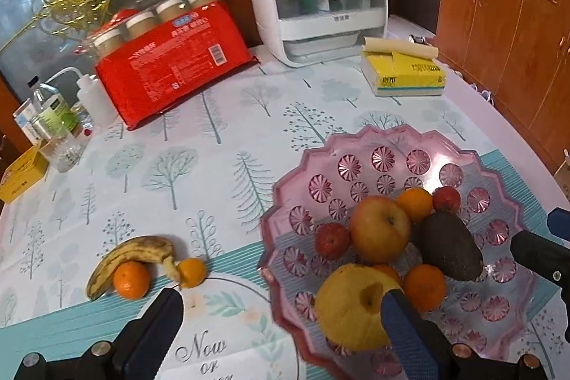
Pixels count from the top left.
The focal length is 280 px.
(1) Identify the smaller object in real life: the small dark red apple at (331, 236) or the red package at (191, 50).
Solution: small dark red apple
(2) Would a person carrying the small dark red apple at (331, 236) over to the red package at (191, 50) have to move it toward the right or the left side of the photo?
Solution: left
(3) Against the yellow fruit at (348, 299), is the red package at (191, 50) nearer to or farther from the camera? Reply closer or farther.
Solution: farther
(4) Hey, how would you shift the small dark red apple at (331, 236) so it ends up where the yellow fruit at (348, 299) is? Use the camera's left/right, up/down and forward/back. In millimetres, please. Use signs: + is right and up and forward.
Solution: [1, -40, -64]
